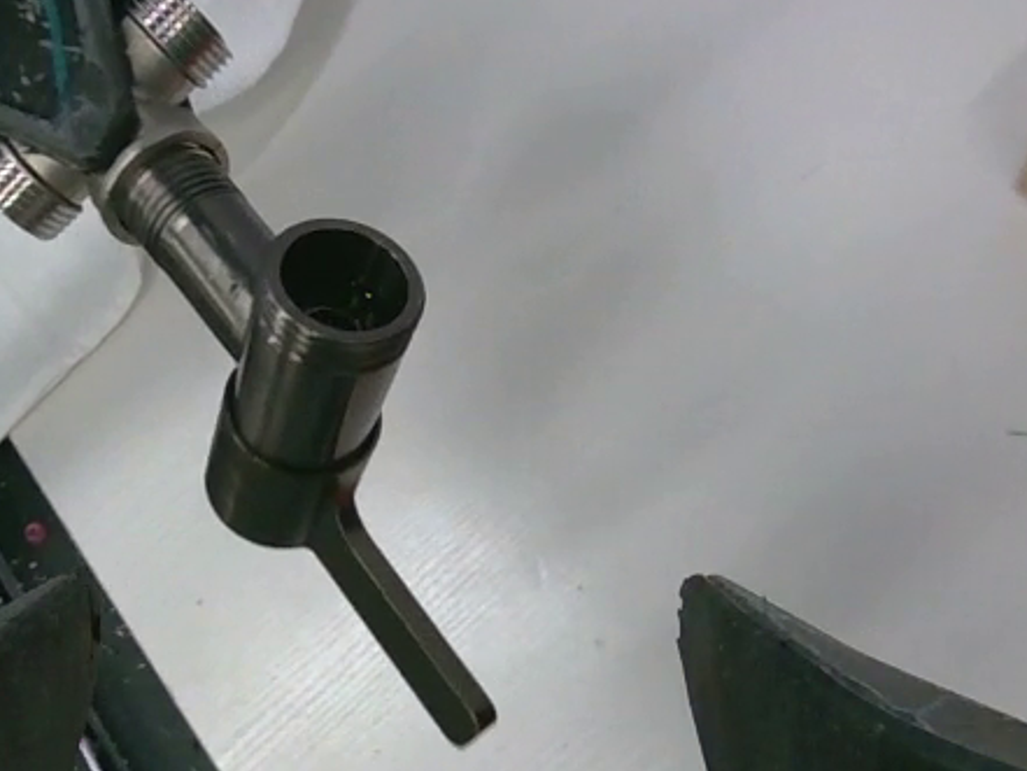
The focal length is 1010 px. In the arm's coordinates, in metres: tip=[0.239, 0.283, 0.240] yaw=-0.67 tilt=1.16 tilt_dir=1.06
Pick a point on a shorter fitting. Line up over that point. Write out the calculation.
Shorter fitting: at (178, 52)
Going straight down, the gripper lands at: (603, 676)
Offset right in the picture: about -0.036 m
Offset up in the picture: about 0.097 m
Picture right, in the arm's axes = (cos(yaw), sin(yaw)) = (cos(-0.67), sin(-0.67)) = (0.784, -0.621)
Picture up, in the arm's axes = (-sin(yaw), cos(yaw)) = (0.621, 0.784)
Move = offset right * picture right + offset up * picture up = -0.036 * (0.784, -0.621) + 0.097 * (0.621, 0.784) = (0.032, 0.098) m
Target = tip + move = (0.239, 0.283) + (0.032, 0.098) = (0.271, 0.381) m
Distance to move = sqrt(0.032^2 + 0.098^2) = 0.103 m
Already lined up (within 0.02 m)? 0.103 >= 0.02, so no
